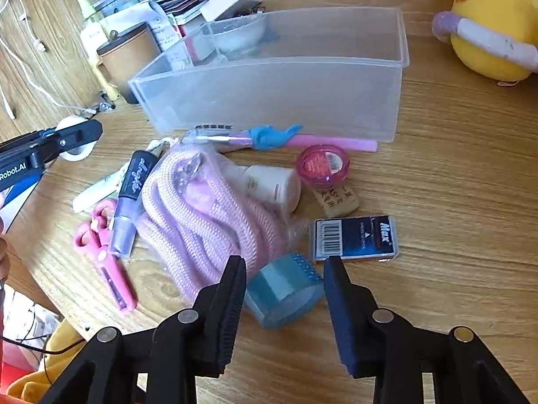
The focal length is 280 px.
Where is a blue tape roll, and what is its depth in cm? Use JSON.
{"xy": [288, 286], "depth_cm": 11.5}
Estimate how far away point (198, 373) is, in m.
0.064
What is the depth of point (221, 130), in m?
0.188
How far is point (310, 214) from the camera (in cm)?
18.2
